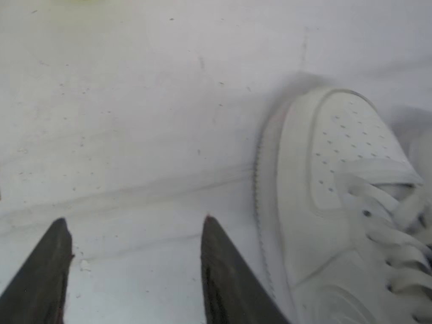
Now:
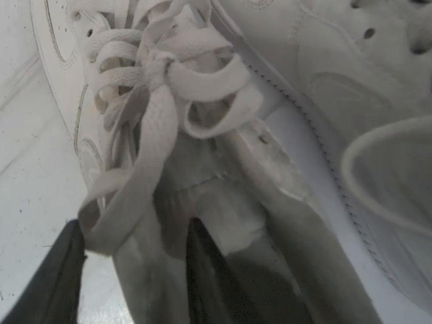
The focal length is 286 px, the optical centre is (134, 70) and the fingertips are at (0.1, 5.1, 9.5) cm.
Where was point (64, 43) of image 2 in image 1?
[323, 197]
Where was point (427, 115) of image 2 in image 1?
out of view
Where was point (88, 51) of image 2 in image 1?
[367, 228]
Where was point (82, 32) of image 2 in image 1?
[357, 207]
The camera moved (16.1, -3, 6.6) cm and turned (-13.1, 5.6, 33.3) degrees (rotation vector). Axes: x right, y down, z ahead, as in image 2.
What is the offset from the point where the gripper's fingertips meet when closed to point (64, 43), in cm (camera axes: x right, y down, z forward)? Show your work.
In image 1: (323, 197)
Lens distortion: small
With the camera's turn undone = (323, 197) rotated by (13.1, -5.6, -33.3) degrees = (299, 20)
Parallax in x = 299 − 64 = 235 px
Pixels from centre = 299 − 134 = 165 px
Depth = (focal length × move right − pixels from centre × move ahead) / parallax = (286 × 16.1 − 165 × 6.6) / 235 = (4604.6 − 1089) / 235 = 3515.6 / 235 = 15.0 cm
Right of the camera = (x − centre x) × depth / focal length = (64 − 134) × 15.0 / 286 = -3.7 cm
Down from the camera = (y − centre y) × depth / focal length = (43 − 70) × 15.0 / 286 = -1.4 cm
Offset = (right, down, depth) − fingertips = (-3.7, -1.4, 15.0) − (0.1, 5.1, 9.5) = (-3.8, -6.5, 5.5) cm
Would closing now pinch that exact spot? no
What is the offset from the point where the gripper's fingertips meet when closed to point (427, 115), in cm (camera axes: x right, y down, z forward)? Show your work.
In image 1: out of view, so can't triangulate
Depth ≈ 8.8 cm
Right of the camera = (x − centre x) × depth / focal length = (427 − 134) × 8.8 / 286 = 9.0 cm
Down from the camera = (y − centre y) × depth / focal length = (115 − 70) × 8.8 / 286 = 1.4 cm
Offset = (right, down, depth) − fingertips = (9.0, 1.4, 8.8) − (0.1, 5.1, 9.5) = (8.9, -3.7, -0.7) cm
Would closing now pinch that exact spot? no
